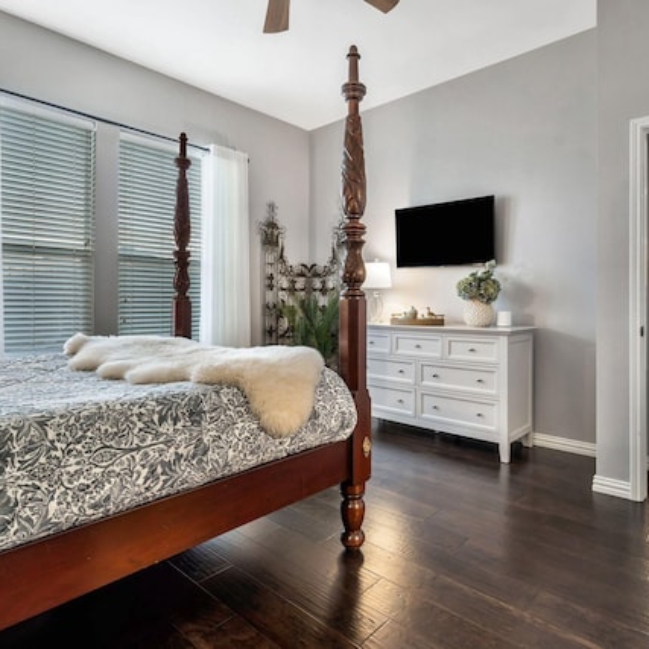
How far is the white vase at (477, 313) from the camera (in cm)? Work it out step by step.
Edge pixels: (463, 313), (495, 313)
True size: about 23.6 cm
Apparent size = 495 - 463 = 32 px
Focal length: about 460 px
Depth = focal length * true size / apparent size = 460 * 23.6 / 32 = 339.2 cm
